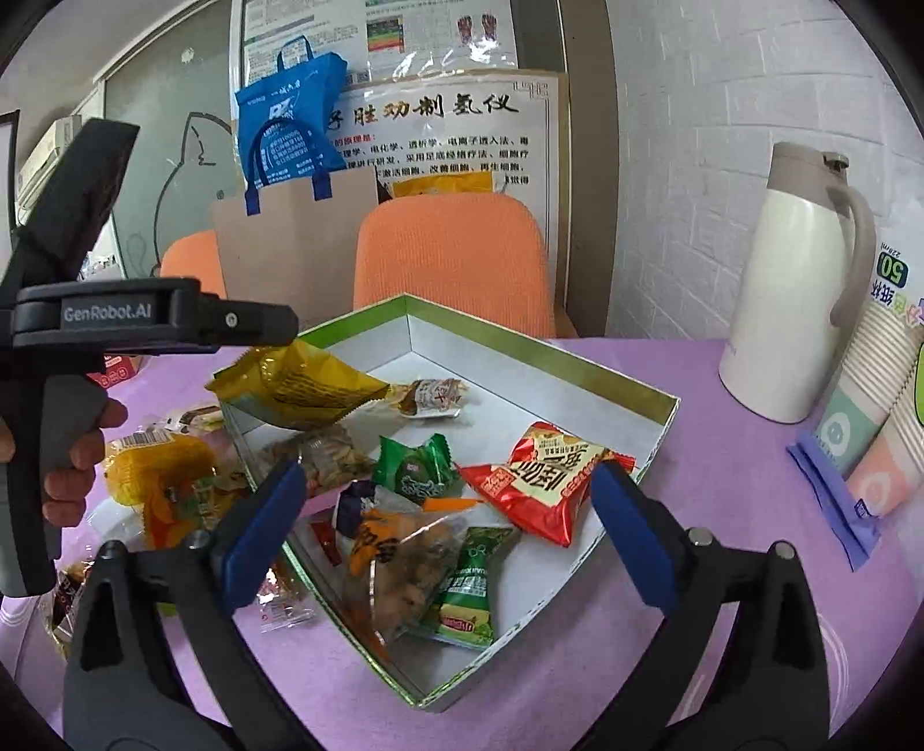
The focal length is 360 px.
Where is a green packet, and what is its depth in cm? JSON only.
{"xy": [421, 473], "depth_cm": 20.3}
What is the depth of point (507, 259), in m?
0.61
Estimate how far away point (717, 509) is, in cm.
17.8
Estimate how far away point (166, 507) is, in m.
0.16
